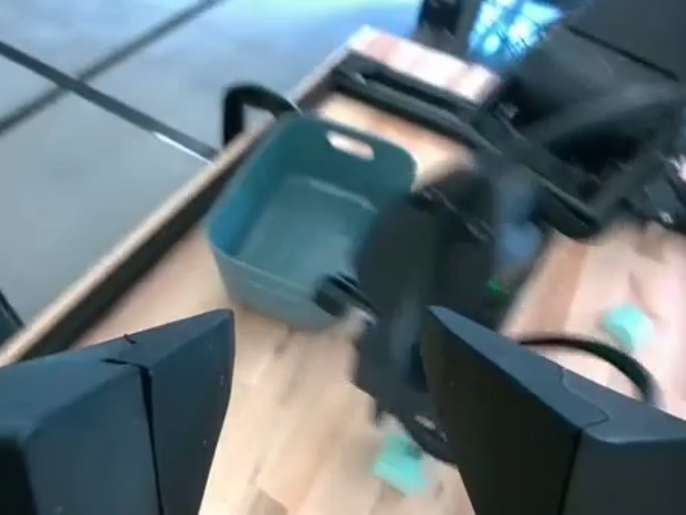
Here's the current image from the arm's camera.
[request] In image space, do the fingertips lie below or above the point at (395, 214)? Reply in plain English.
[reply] The fingertips appear below the point at (395, 214) in the camera image.
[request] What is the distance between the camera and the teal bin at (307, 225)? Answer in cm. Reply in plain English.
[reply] Estimated at 52.1 cm.
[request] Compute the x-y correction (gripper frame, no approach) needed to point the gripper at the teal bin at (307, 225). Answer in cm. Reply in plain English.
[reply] You'd move 1.6 cm to the right and 10.3 cm down.
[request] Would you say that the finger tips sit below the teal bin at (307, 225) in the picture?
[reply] Yes.
